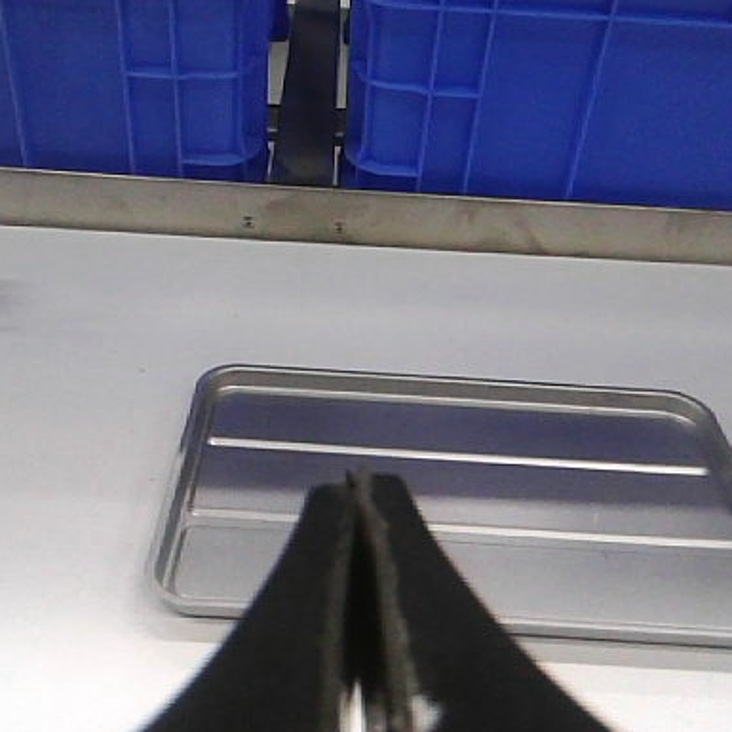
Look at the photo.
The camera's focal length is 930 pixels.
fingertip distance (the tray at (481, 499)) = 0.276m
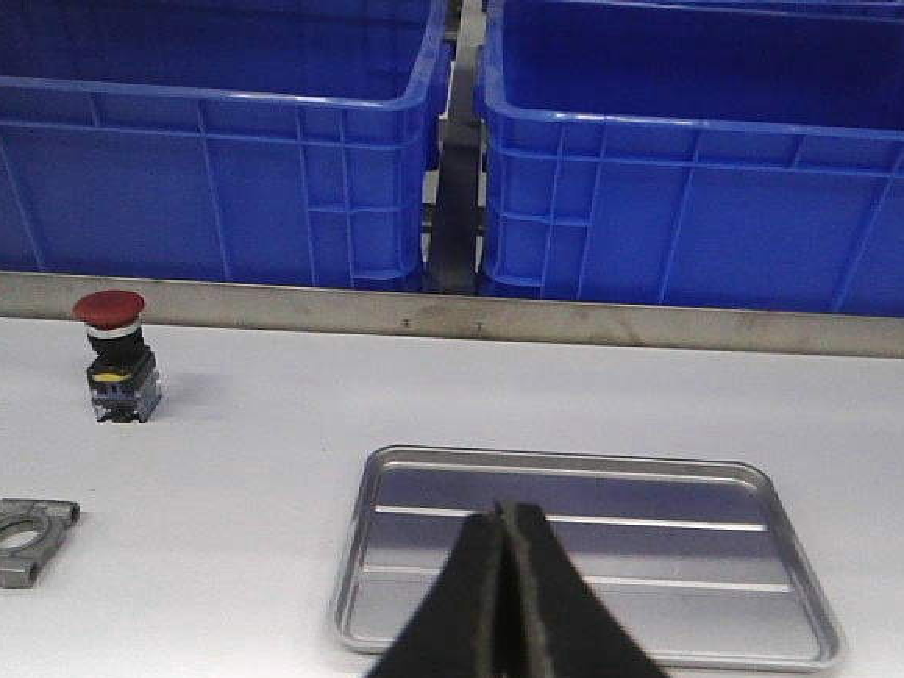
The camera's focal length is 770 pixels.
fingertip distance (the red button at (119, 355)) = 0.412m
